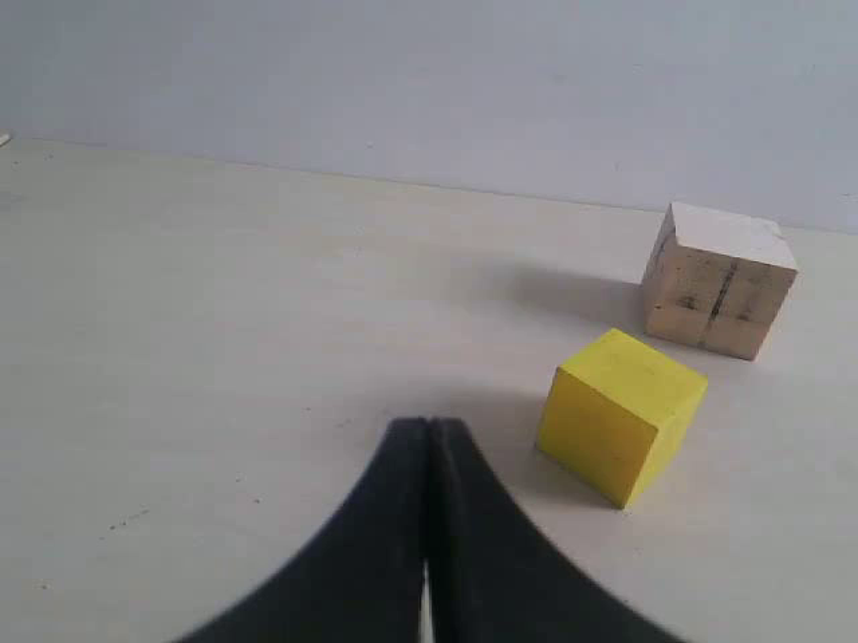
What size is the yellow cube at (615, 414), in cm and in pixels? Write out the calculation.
Physical size ≈ 8.2 cm
Edge pixels: (581, 477), (651, 348)
Size in pixels = √((651 - 581)² + (477 - 348)²) = 147 px
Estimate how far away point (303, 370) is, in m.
0.412
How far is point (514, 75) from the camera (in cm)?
62.1
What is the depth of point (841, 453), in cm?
41.2
